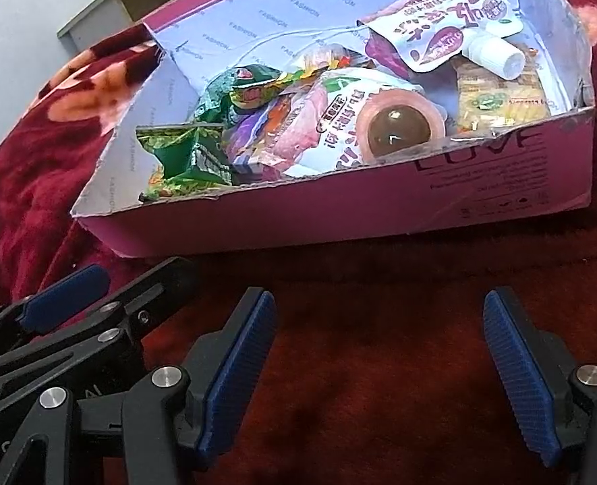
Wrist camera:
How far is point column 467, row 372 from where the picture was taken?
Around 128 millimetres.
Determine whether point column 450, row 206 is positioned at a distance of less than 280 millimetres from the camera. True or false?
True.
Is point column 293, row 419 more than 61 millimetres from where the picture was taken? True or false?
True.
